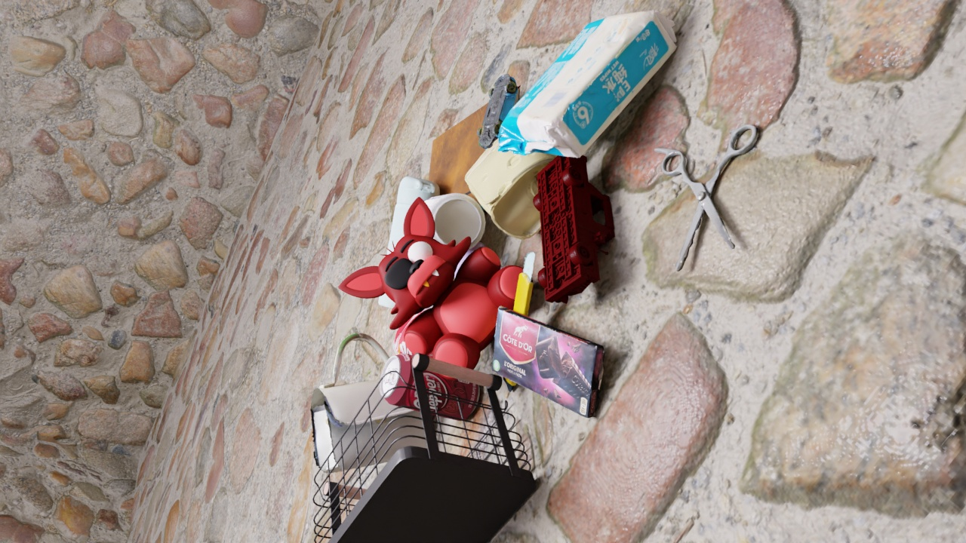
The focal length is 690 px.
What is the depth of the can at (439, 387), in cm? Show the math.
Edges: (382, 373), (475, 412)
Physical size across the line of sight ≈ 12.3 cm
Size in pixels = √((475 - 382)² + (412 - 373)²) = 101 px
Depth = focal length · physical size / size in pixels = 690 · 12.3 / 101 = 84.0 cm
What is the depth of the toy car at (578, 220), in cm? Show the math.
Edges: (556, 157), (566, 301)
Physical size across the line of sight ≈ 15.5 cm
Size in pixels = √((566 - 556)² + (301 - 157)²) = 144 px
Depth = focal length · physical size / size in pixels = 690 · 15.5 / 144 = 74.3 cm
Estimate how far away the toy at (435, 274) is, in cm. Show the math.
Edges: (342, 281), (475, 368)
Physical size across the line of sight ≈ 19.0 cm
Size in pixels = √((475 - 342)² + (368 - 281)²) = 159 px
Depth = focal length · physical size / size in pixels = 690 · 19.0 / 159 = 82.5 cm
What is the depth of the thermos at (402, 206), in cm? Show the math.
Edges: (427, 180), (378, 303)
Physical size across the line of sight ≈ 20.7 cm
Size in pixels = √((427 - 378)² + (303 - 180)²) = 132 px
Depth = focal length · physical size / size in pixels = 690 · 20.7 / 132 = 108.2 cm
